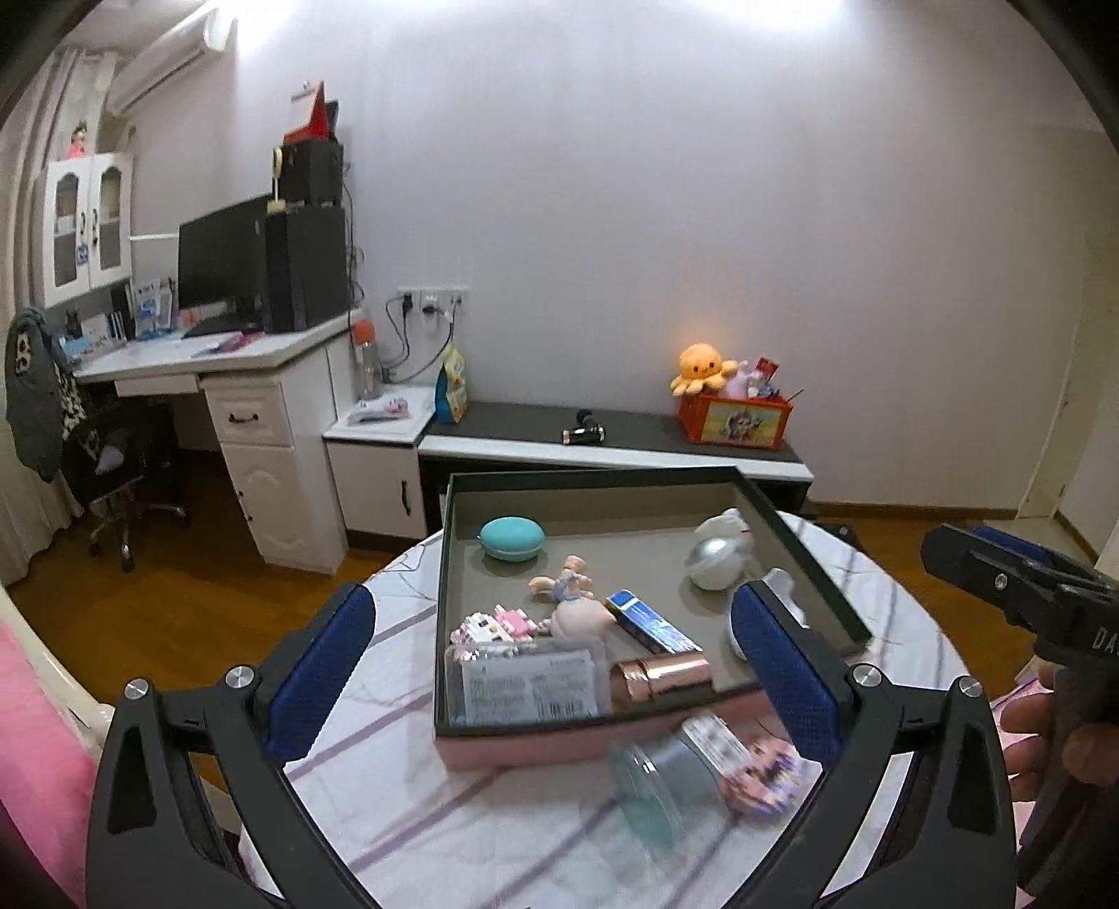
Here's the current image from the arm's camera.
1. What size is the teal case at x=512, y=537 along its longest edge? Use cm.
5.3 centimetres
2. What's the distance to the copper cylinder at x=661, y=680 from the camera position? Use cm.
20.8 centimetres
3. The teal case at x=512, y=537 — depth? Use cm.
33.7 centimetres
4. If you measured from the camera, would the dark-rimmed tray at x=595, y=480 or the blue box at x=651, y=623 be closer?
the blue box
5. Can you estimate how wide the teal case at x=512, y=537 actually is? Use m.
0.038 metres
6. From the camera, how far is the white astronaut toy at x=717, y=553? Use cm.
30.4 centimetres
